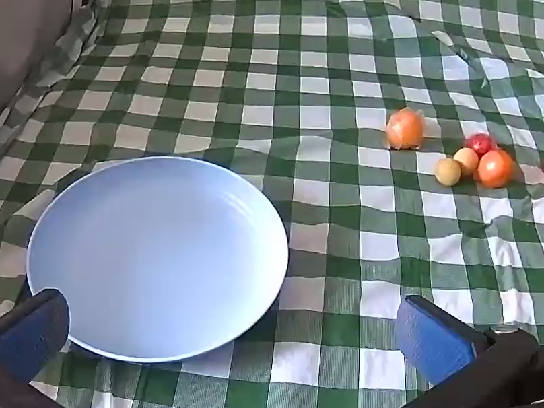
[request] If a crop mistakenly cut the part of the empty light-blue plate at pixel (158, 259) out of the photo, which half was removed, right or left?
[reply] Left
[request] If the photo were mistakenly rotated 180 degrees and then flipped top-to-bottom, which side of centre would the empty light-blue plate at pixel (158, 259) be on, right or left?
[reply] Right
